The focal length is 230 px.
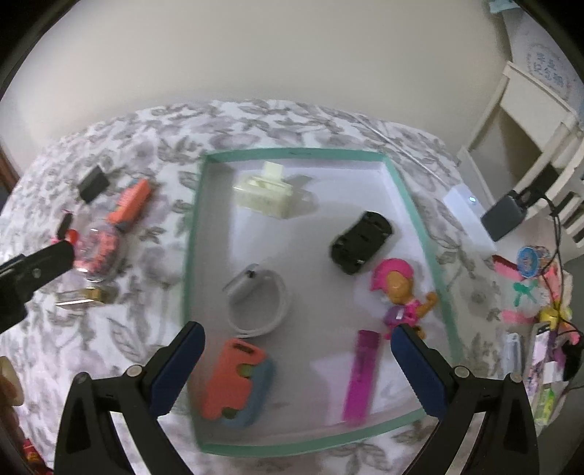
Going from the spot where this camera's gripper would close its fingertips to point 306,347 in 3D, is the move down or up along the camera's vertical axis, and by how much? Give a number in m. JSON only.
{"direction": "down", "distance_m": 0.040}

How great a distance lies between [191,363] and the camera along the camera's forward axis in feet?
0.293

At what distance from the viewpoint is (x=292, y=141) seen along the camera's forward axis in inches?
11.98

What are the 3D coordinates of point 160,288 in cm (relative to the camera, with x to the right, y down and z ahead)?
(-13.5, 3.1, 19.3)

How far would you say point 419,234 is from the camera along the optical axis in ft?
0.728

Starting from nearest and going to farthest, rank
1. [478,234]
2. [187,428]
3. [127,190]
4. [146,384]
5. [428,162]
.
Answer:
[146,384] < [187,428] < [127,190] < [478,234] < [428,162]

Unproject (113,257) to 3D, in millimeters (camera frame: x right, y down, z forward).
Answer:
(-196, 0, 183)

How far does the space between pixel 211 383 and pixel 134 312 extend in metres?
0.111

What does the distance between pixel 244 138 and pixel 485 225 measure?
1.240 ft

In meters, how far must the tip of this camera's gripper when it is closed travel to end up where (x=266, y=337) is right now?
0.066

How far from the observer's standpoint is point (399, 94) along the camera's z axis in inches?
13.06

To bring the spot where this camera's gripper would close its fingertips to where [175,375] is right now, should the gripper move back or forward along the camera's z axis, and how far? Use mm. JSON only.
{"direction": "back", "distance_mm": 56}

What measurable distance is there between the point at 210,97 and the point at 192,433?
1.816ft

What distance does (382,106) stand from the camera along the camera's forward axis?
14.32 inches

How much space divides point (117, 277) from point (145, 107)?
1.492 feet

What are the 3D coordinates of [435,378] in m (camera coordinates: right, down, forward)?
(0.051, 0.044, 0.062)

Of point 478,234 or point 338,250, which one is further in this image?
point 478,234

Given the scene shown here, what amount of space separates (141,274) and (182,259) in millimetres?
52

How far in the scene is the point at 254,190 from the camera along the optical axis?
8.36 inches

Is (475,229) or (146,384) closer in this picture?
(146,384)

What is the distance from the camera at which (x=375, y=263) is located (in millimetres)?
222

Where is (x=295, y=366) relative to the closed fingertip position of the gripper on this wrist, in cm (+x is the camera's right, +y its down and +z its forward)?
(-0.2, 5.4, 4.4)

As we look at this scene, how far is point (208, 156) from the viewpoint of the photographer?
23.7 cm

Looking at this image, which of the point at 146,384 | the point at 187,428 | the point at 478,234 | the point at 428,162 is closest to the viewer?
the point at 146,384

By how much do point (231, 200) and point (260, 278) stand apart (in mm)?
114

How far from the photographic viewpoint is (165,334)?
174 mm

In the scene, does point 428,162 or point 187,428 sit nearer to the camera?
point 187,428
